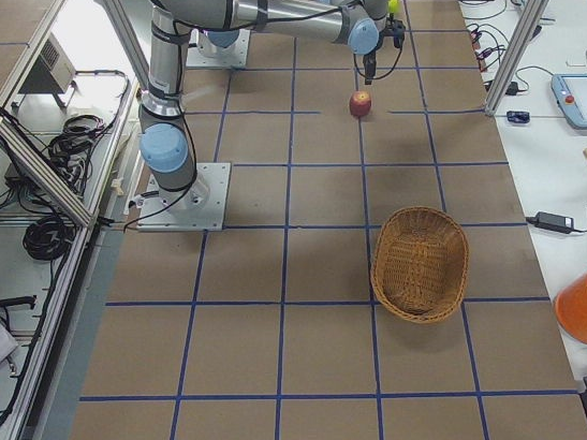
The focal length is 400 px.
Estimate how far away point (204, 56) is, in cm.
155.1
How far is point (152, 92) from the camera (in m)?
1.034
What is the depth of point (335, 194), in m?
1.242
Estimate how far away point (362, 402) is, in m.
0.936
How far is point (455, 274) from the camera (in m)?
1.042
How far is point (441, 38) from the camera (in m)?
1.633
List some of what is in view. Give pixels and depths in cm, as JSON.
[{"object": "black power adapter", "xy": [545, 221], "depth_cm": 125.3}]
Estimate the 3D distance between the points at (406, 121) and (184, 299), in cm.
94.5
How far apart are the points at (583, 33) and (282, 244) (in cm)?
171.0
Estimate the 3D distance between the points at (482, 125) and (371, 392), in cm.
99.3
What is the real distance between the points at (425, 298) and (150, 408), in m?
0.729
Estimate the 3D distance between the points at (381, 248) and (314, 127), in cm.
56.0
